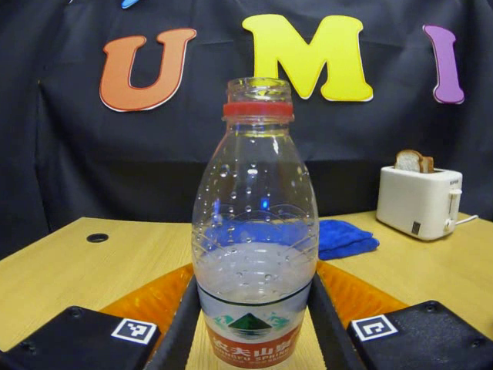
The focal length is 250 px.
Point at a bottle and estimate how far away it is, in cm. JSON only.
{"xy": [256, 221], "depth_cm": 9.0}
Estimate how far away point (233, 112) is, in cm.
9.6
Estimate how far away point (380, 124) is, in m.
0.593
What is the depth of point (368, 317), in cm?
6.7
